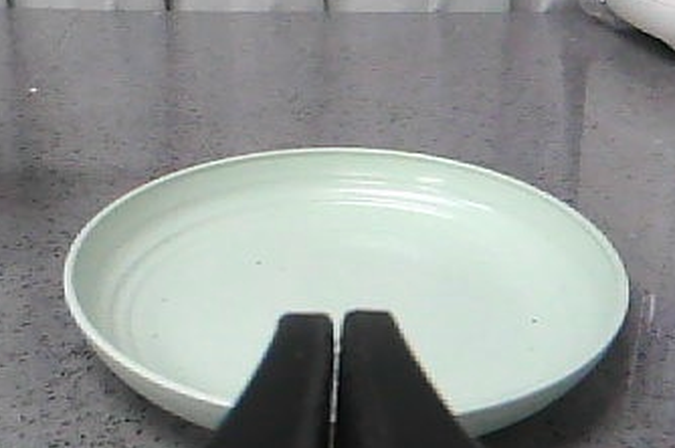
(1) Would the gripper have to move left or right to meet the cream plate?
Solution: right
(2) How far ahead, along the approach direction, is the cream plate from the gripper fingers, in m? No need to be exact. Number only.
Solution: 0.24
